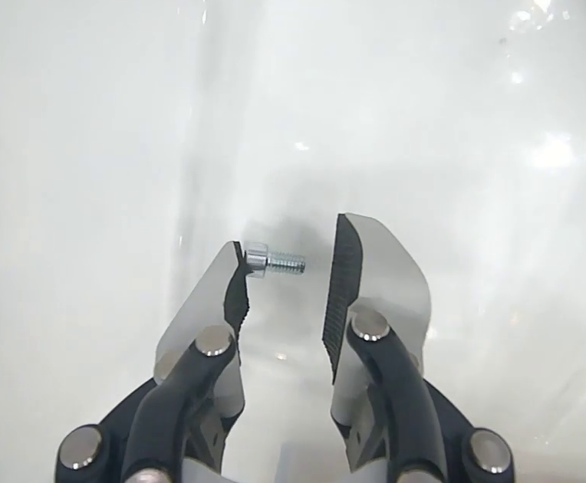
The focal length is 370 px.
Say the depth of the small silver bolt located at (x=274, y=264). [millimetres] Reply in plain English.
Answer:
The distance from the camera to the small silver bolt located at (x=274, y=264) is 133 mm.
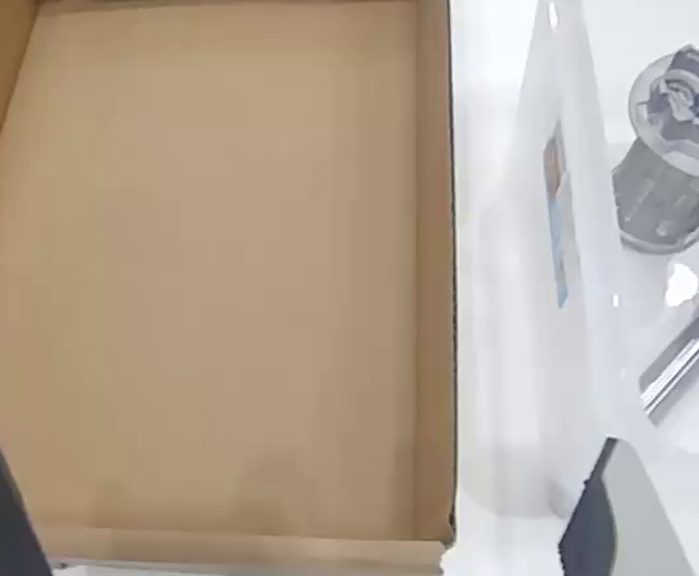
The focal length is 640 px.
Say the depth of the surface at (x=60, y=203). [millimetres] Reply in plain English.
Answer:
The distance from the camera to the surface at (x=60, y=203) is 291 mm.
